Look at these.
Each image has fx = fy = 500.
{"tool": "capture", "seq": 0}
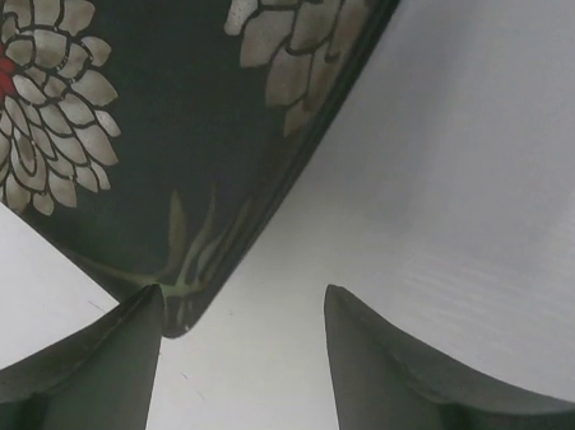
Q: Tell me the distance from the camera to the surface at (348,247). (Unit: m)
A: 0.187 metres.
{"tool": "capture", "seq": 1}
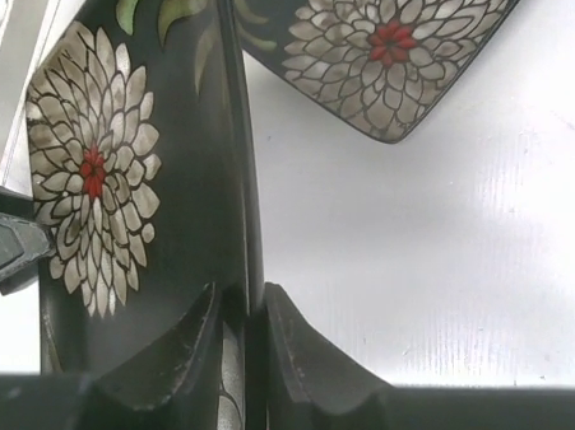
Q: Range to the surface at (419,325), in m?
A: 0.315 metres.
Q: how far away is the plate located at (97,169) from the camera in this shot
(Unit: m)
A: 0.209 metres.
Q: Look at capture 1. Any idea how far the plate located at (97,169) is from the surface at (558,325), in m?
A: 0.253 metres.
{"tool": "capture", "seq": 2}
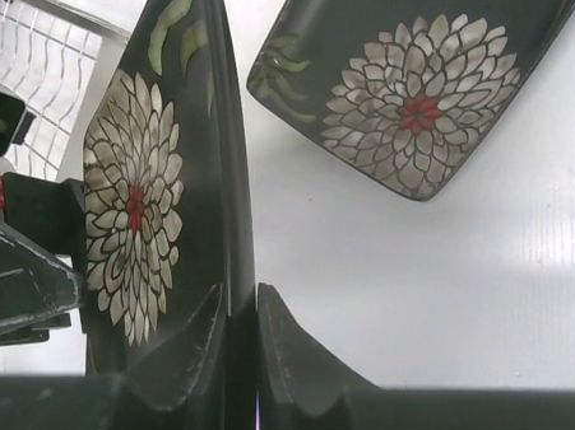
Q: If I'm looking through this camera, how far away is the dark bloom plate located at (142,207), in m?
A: 0.210 metres.
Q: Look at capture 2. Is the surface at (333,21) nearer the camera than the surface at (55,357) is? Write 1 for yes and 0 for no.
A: 1
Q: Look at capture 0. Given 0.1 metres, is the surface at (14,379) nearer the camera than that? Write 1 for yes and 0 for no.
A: 1
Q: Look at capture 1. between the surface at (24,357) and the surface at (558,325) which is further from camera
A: The surface at (24,357).
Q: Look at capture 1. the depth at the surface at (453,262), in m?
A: 0.306 metres.
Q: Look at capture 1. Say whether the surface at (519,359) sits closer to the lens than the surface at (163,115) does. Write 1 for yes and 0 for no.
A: 0
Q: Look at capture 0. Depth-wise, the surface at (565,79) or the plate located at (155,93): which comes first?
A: The surface at (565,79).
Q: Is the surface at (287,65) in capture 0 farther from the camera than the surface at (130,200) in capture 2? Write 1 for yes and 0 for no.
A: 0
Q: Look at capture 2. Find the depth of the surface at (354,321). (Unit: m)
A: 0.371 metres.
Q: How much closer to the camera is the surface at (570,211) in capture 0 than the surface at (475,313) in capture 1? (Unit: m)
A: 0.152 metres.
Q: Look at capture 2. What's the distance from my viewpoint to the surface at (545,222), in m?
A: 0.314 metres.
